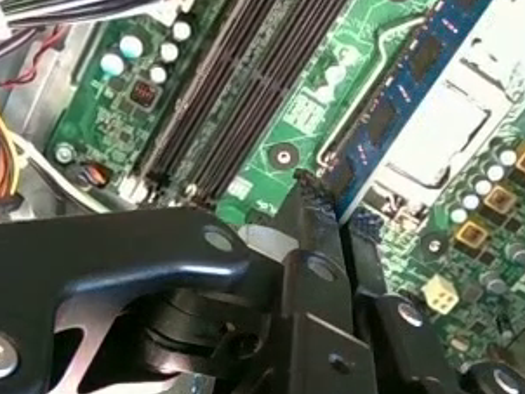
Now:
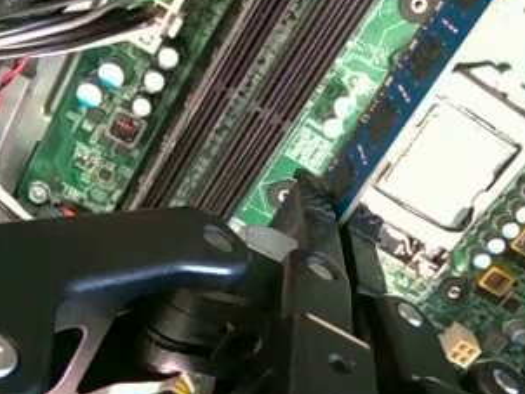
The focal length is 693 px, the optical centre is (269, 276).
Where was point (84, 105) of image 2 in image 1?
[107, 74]
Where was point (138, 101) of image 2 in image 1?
[154, 70]
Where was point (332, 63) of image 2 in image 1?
[324, 37]
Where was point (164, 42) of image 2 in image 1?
[178, 17]
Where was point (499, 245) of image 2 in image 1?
[474, 201]
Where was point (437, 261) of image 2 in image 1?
[419, 216]
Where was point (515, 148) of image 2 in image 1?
[486, 113]
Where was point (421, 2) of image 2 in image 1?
out of view
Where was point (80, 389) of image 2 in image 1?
on the gripper
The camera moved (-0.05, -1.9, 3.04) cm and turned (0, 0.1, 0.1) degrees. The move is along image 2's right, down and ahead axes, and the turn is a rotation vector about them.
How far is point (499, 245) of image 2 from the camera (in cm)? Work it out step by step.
In image 1: (474, 201)
Lens distortion: small
Without the rotation = (474, 201) rotated by (0, -0.1, -0.1) degrees = (473, 201)
Parallax in y = 201 - 245 = -44 px
Pixels from centre = 201 - 276 = -75 px
Depth = (focal length * move down - pixels from centre * move ahead) / parallax = (693 * (-1.9) - (-75) * 3.04) / (-44) = (-1316.7 - (-228)) / (-44) = -1088.7 / (-44) = 24.7 cm
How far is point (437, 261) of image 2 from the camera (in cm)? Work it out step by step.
In image 1: (419, 216)
Lens distortion: small
Without the rotation = (419, 216) rotated by (0, -0.1, -0.1) degrees = (418, 216)
Parallax in y = 216 - 261 = -45 px
Pixels from centre = 216 - 276 = -60 px
Depth = (focal length * move down - pixels from centre * move ahead) / parallax = (693 * (-1.9) - (-60) * 3.04) / (-45) = (-1316.7 - (-182.4)) / (-45) = -1134.3 / (-45) = 25.2 cm
